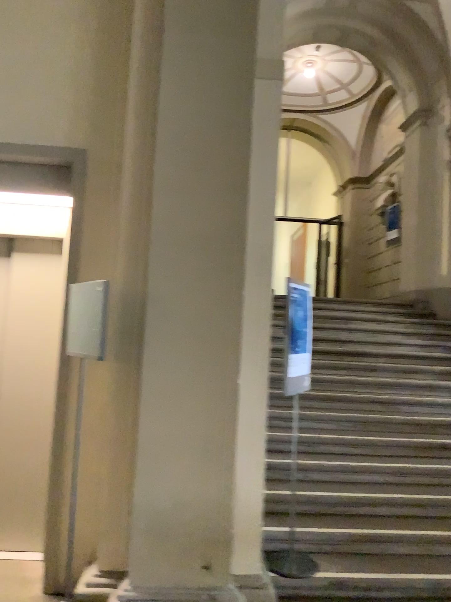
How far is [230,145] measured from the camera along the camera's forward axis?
110 inches

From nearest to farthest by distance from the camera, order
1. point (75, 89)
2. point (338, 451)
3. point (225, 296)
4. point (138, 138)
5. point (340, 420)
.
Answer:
point (225, 296) < point (138, 138) < point (75, 89) < point (338, 451) < point (340, 420)

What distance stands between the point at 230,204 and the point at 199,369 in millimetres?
917

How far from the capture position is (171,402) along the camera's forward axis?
8.77ft

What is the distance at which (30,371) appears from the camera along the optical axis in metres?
3.56

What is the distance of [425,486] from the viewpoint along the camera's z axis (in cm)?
399

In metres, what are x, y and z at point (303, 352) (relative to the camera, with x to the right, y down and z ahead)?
(0.52, 0.38, 3.31)

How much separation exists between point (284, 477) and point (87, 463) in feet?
5.17

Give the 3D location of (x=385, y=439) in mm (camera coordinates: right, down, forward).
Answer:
(1454, 1313, 4531)

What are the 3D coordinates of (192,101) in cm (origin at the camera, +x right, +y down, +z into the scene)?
(-18, -109, 281)

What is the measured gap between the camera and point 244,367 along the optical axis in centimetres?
276

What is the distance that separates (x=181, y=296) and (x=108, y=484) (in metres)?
1.14

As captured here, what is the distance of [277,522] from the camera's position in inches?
136

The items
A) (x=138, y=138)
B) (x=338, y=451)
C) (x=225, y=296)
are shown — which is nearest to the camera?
(x=225, y=296)

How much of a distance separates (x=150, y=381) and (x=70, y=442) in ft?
1.85

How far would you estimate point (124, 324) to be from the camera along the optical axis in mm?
2838

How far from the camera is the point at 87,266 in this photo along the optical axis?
3.13 metres

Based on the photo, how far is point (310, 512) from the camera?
3.57m

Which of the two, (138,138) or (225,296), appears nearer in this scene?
(225,296)

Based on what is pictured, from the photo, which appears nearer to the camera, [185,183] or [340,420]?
[185,183]

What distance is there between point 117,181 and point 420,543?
10.3 ft

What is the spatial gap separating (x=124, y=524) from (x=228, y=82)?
2.51m

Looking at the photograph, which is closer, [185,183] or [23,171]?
[185,183]
